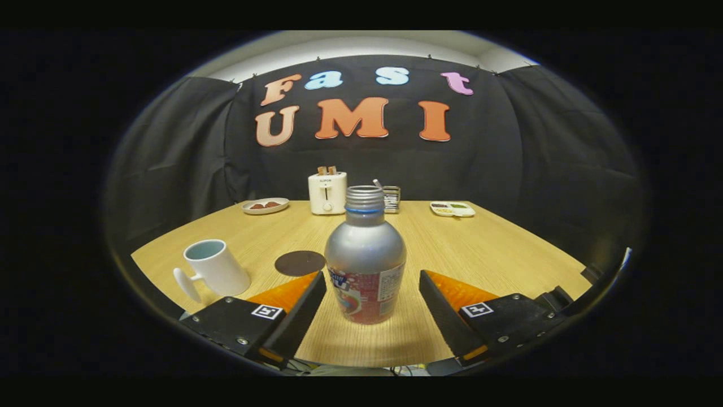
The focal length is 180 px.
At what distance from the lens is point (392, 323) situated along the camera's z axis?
0.564ft

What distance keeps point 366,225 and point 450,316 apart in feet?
0.31

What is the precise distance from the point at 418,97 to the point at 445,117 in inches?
7.36

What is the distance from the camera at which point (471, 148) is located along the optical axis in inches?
30.83

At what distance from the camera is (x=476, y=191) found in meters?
0.83

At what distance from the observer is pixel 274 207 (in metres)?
0.67

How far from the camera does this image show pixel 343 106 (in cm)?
82.0

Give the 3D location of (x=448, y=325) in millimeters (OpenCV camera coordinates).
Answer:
(46, 76, 71)

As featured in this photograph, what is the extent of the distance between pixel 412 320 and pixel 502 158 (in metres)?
0.99

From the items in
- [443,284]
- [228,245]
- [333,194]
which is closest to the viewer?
[443,284]

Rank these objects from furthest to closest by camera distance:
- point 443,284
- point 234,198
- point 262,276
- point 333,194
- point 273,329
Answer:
point 234,198
point 333,194
point 262,276
point 443,284
point 273,329

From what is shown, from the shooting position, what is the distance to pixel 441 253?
34.3cm

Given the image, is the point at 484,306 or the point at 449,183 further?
the point at 449,183

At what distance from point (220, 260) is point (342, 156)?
2.663ft

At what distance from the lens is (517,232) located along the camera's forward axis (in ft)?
1.29

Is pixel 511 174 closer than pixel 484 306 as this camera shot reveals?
No

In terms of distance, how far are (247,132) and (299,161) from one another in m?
0.51

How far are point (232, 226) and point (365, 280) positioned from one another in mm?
570

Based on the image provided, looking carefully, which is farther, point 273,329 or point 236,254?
point 236,254

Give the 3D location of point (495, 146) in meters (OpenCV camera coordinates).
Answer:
(0.684, -0.366, 0.736)

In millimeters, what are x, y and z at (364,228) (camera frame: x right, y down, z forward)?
(-2, 19, 138)

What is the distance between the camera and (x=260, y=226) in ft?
1.68

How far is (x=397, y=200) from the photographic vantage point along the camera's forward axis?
0.65 metres
